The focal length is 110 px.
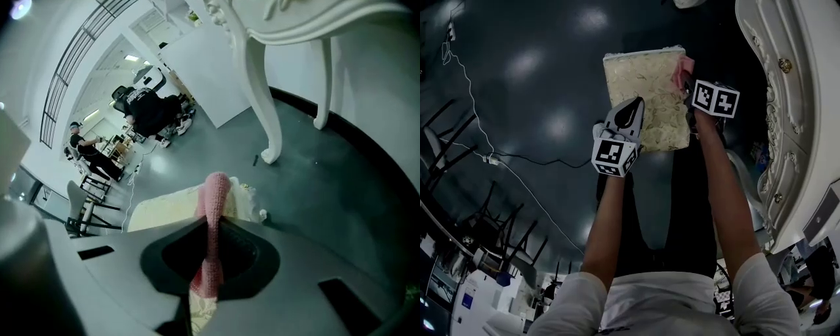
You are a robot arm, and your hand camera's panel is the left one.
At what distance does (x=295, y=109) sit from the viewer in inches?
23.85

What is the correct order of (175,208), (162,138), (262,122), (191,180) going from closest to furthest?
(175,208) → (262,122) → (191,180) → (162,138)

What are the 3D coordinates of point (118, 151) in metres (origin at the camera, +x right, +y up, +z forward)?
(-3.042, 0.486, 3.056)

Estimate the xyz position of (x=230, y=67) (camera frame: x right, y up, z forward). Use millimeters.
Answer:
(139, 730, 622)

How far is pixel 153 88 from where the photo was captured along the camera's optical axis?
1637mm

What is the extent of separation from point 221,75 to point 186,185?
0.866m

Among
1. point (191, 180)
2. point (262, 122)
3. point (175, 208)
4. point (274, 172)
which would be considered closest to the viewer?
point (175, 208)

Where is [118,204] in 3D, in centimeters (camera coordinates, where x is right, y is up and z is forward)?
(-152.8, -61.3, 151.0)

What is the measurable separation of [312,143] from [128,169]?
9.077ft

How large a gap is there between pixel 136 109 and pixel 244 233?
4.340 ft

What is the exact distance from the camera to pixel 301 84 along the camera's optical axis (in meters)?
0.428

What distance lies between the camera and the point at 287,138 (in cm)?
54.9

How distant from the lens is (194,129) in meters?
1.207

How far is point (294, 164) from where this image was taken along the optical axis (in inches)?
18.37

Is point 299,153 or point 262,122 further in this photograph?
point 299,153

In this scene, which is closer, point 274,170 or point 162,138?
point 274,170

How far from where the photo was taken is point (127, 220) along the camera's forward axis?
108.7 centimetres

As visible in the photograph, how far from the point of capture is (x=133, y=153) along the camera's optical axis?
96.69 inches

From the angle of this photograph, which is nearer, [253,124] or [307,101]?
[307,101]

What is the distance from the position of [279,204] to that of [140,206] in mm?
510

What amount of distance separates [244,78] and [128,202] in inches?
67.63

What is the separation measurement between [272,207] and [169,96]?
1.409m

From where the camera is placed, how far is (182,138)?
49.45 inches
